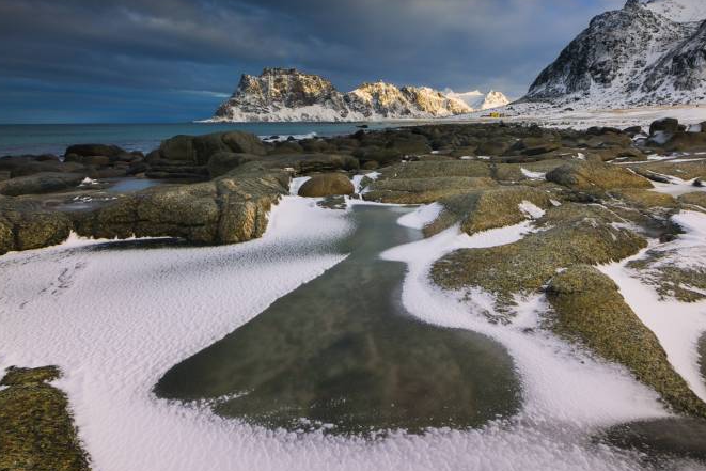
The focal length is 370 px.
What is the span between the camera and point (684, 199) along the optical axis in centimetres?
872

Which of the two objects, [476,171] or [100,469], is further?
[476,171]

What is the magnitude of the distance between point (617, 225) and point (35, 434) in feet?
28.9

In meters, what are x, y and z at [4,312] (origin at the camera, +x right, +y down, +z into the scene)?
(-4.76, 1.03, 5.23)

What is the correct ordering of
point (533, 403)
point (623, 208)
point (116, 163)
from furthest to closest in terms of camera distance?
1. point (116, 163)
2. point (623, 208)
3. point (533, 403)

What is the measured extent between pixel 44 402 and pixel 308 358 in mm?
2373

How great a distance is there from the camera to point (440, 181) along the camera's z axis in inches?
473

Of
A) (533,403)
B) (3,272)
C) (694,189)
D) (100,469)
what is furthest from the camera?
(694,189)

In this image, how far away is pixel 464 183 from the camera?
11656 millimetres

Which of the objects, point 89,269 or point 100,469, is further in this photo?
point 89,269

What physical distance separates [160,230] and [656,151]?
25.4 meters

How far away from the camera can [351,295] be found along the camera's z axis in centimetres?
565

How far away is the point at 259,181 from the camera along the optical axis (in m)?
11.0

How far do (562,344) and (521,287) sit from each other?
3.95 ft

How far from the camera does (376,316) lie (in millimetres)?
5019

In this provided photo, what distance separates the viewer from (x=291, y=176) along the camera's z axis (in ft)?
49.9

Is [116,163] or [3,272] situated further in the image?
[116,163]

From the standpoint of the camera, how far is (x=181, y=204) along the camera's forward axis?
27.0 ft

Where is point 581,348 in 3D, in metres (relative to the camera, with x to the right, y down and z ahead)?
(2.47, 1.21, 3.99)

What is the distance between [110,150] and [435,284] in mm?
29328

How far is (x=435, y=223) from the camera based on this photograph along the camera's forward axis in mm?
8430

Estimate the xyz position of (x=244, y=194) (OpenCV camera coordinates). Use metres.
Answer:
(-2.66, -1.02, 9.05)

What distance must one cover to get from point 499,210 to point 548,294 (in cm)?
341
